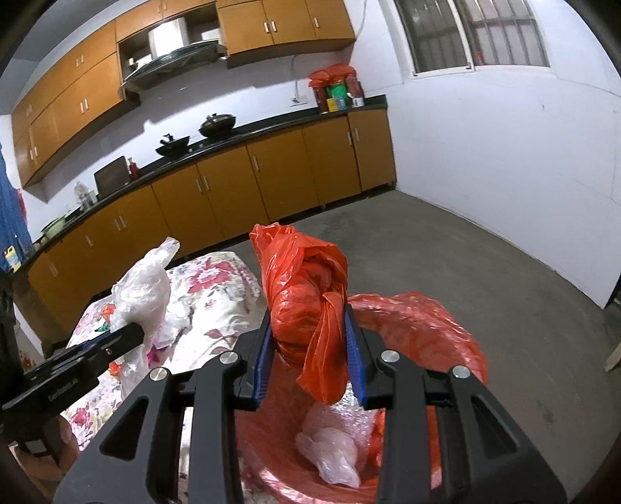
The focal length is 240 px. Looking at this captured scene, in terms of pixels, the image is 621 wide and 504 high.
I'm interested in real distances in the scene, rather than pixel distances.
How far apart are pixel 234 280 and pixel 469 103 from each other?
4.765 feet

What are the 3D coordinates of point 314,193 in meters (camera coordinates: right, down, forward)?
(0.037, -0.450, 1.810)

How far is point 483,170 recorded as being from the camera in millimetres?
1050

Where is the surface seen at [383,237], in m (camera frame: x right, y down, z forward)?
(0.448, -0.091, 1.415)

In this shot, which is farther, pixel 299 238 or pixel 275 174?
pixel 275 174

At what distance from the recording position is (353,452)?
0.788 ft

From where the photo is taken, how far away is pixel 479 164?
1.06 meters

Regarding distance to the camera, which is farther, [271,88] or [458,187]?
[271,88]

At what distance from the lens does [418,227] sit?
4.596ft

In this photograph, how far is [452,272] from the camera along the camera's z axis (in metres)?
1.00

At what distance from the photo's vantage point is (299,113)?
6.439 ft

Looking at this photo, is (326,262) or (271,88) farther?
(271,88)

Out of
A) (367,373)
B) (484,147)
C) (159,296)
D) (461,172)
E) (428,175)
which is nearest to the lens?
(367,373)

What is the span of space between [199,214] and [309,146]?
3.097 feet

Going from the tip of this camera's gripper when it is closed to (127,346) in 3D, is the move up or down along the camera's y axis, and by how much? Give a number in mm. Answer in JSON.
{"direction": "down", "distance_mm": 32}

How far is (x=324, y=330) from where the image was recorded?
94 mm

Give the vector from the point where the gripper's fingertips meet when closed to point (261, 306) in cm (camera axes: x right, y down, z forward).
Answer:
(-11.2, 8.5, 39.3)

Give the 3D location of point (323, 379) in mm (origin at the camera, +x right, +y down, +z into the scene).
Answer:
(6, 54, 91)

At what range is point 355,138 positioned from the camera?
168.9cm

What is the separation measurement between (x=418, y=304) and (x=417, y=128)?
1626 millimetres

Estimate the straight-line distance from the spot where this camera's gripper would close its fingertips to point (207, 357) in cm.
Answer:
24.4

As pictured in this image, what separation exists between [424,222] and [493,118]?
825 mm

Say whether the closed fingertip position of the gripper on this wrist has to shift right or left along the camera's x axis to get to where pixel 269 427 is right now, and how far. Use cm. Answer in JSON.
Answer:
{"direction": "left", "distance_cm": 5.1}

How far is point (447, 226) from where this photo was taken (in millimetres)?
1333

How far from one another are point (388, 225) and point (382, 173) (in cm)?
62.8

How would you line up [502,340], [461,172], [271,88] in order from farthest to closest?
[271,88] > [461,172] > [502,340]

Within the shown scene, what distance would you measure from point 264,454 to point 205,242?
1734 mm
